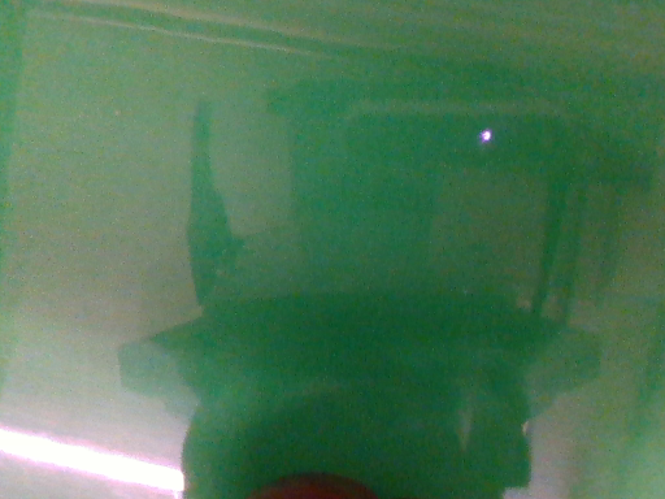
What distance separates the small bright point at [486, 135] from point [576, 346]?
1.9 in
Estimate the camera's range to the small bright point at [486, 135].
6.1 in
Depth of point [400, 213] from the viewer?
6.2 in
